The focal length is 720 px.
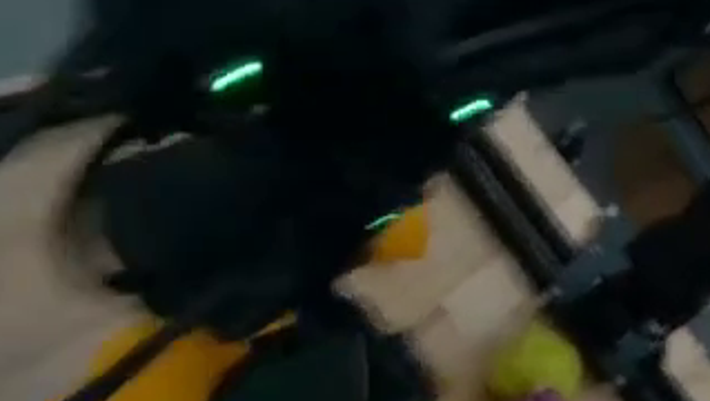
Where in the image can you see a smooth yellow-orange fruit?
(165, 384)

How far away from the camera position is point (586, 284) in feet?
2.23

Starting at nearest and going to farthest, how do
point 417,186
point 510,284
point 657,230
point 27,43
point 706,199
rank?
point 417,186 → point 706,199 → point 657,230 → point 510,284 → point 27,43

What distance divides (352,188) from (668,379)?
59.1 cm

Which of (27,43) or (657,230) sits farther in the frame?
(27,43)

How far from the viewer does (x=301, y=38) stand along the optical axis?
0.18 metres

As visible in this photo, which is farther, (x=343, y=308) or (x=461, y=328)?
(x=461, y=328)

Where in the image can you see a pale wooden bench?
[7,319]

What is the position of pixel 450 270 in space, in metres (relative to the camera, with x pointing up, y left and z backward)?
(-0.063, -0.086, -0.639)

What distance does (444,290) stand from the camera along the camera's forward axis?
622mm

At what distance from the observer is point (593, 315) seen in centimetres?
65.6

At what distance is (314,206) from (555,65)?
9.1cm

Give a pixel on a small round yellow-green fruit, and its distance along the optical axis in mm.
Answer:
(537, 366), 547 mm

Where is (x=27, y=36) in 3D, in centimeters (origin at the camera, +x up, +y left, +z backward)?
(31.3, 62.1, -157.0)

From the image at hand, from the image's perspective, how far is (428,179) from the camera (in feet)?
0.81

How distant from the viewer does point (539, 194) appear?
746 mm

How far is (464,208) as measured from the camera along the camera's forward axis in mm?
694

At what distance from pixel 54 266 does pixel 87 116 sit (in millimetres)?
115

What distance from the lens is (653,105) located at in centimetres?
234.4

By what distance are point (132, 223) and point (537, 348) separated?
40.2 cm
